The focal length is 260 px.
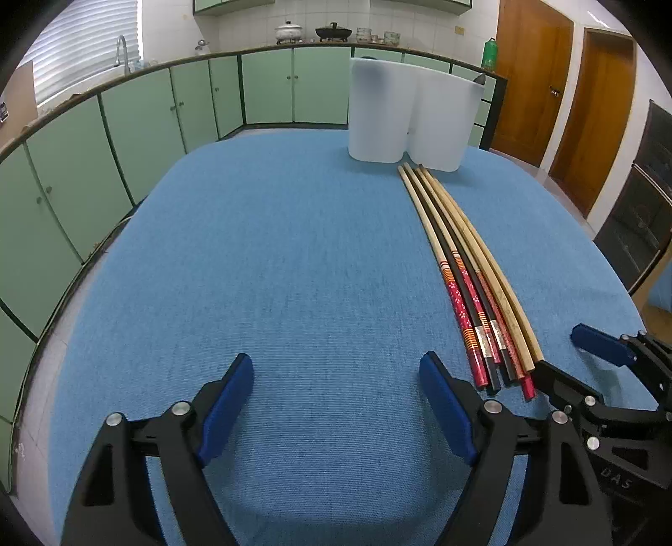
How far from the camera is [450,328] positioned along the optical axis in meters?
0.136

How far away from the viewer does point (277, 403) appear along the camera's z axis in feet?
0.351

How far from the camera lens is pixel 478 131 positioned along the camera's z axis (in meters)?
1.526

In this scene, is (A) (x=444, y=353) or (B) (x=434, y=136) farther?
(B) (x=434, y=136)

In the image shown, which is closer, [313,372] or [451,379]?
[451,379]

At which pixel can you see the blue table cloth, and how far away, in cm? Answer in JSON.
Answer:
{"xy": [274, 272], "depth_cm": 15.7}

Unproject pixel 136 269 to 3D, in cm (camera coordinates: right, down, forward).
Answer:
(-15.3, -1.3, 15.4)

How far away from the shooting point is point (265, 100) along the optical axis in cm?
167.4

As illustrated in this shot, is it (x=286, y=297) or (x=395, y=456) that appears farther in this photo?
(x=286, y=297)

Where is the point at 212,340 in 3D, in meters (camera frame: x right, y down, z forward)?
(-0.066, 0.030, 0.125)

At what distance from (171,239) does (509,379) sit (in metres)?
0.254

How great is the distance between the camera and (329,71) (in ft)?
4.710

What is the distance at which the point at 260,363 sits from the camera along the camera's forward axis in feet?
0.391

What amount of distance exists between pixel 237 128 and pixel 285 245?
7.382 ft

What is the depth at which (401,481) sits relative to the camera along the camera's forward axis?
0.279 feet

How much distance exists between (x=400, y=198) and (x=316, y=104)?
78.79 inches

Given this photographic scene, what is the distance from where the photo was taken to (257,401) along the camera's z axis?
107 mm

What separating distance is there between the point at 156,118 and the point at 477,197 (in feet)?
5.026
